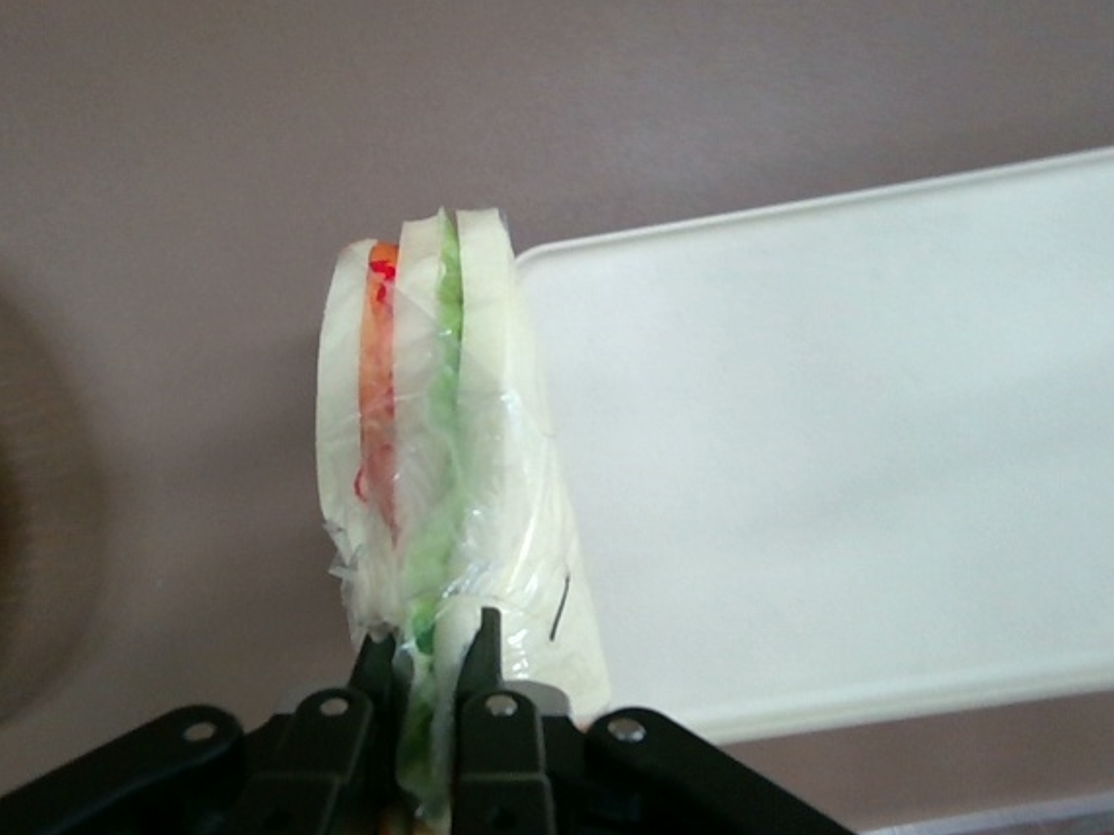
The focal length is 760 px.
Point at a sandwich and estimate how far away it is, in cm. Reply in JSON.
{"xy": [429, 475], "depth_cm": 15.0}
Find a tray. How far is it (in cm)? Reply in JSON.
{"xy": [842, 456], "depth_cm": 37.2}
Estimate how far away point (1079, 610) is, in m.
0.385
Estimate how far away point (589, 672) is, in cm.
15.3
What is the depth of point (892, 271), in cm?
35.7
